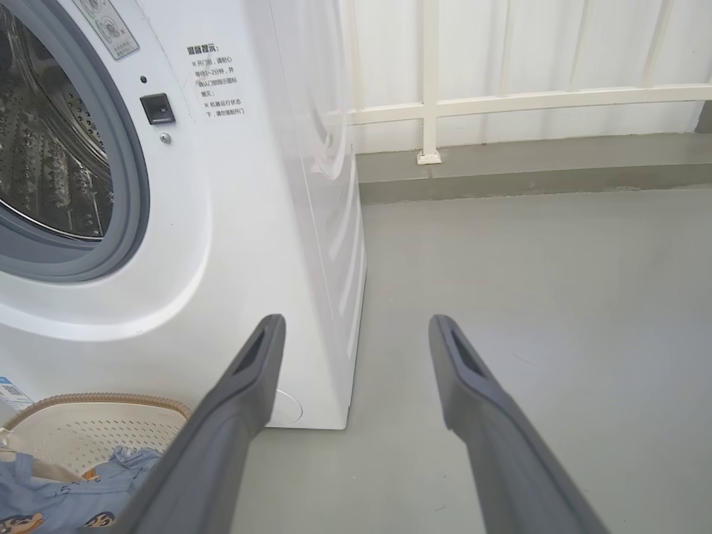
Prompt: How far is the point at 277,430 from where the picture was taken?
Response: 52.6 centimetres

Prompt: Determine whether the point at 289,483 is positioned farther from the camera than the point at 258,157. Return a boolean.
Response: true

Prompt: What's the camera's distance to the point at 647,200?
Response: 92.6 centimetres

